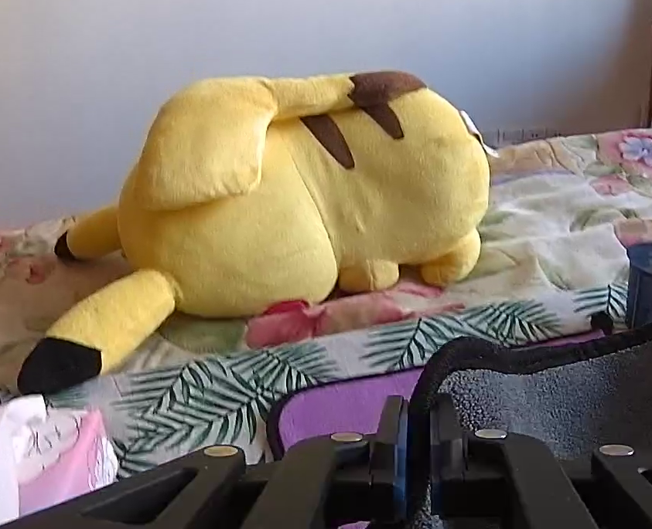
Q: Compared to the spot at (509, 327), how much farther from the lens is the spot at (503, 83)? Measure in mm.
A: ~1115 mm
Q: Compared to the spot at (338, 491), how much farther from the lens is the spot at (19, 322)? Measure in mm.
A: ~463 mm
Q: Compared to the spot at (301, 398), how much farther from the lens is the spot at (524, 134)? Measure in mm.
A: ~1254 mm
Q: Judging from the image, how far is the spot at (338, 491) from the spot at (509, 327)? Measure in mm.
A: ~405 mm
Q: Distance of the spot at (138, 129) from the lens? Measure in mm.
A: ~1473 mm
